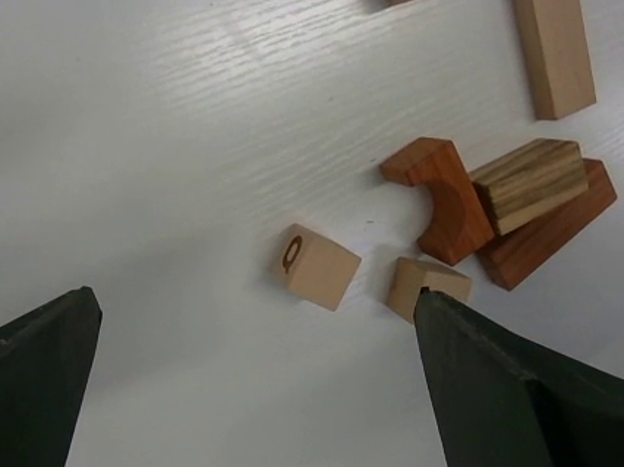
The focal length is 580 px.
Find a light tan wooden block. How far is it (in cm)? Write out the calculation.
Position in the image: (314, 267)
Edges: (280, 250), (348, 284)
Apparent span = sqrt((348 - 280)**2 + (284 - 250)**2) = 76 px
Physical span ~ 3.9 cm
Depth = focal length * physical span / apparent span = 580 * 3.9 / 76 = 29.8 cm
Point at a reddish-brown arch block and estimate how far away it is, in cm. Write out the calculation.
Position in the image: (460, 230)
Edges: (410, 144), (467, 255)
Apparent span = sqrt((467 - 410)**2 + (255 - 144)**2) = 125 px
Physical span ~ 6.5 cm
Depth = focal length * physical span / apparent span = 580 * 6.5 / 125 = 30.2 cm
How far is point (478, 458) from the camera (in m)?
0.103
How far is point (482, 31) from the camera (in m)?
0.305
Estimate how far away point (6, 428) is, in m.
0.100
